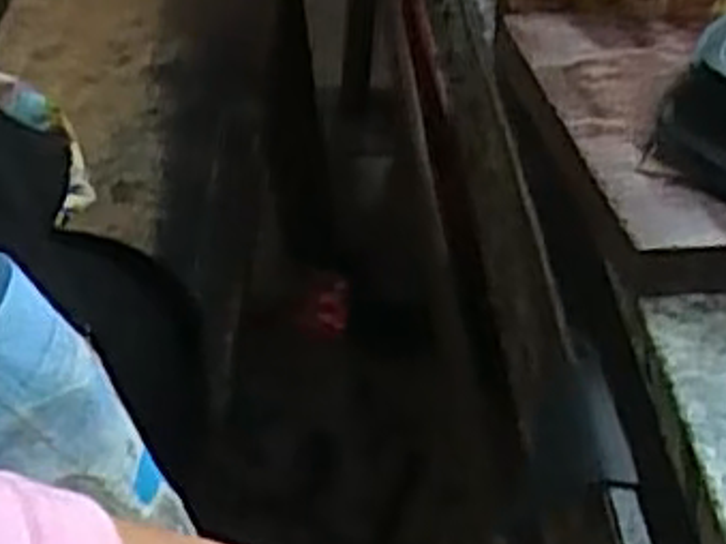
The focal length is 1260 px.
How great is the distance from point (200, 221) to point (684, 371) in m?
0.584

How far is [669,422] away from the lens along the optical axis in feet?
1.312

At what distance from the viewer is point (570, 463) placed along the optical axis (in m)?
0.407

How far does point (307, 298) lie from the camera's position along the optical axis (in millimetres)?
1591

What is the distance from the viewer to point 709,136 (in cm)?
46.1

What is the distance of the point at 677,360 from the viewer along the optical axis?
1.348 ft

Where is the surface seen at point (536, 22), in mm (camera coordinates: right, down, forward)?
(77, -109, 556)

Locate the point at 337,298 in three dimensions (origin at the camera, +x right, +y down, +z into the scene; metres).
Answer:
(-0.031, 0.035, 1.597)

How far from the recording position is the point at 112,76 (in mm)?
1089

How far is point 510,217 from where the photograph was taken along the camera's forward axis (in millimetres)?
578

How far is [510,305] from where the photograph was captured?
1.808 ft

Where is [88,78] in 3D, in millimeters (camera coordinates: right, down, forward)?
(-230, -163, 1096)

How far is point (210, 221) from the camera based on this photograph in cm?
94.2
